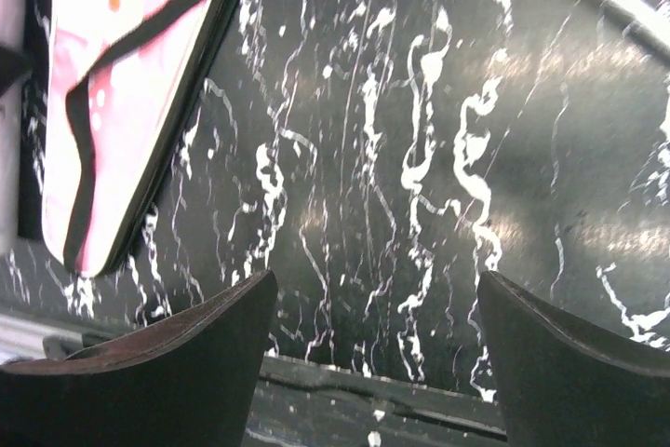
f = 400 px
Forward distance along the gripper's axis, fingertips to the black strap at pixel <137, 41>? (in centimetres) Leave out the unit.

25.9

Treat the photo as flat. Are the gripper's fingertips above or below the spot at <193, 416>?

above

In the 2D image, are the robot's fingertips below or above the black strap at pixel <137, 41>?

below

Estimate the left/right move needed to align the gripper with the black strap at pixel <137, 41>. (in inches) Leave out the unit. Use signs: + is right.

-8.1

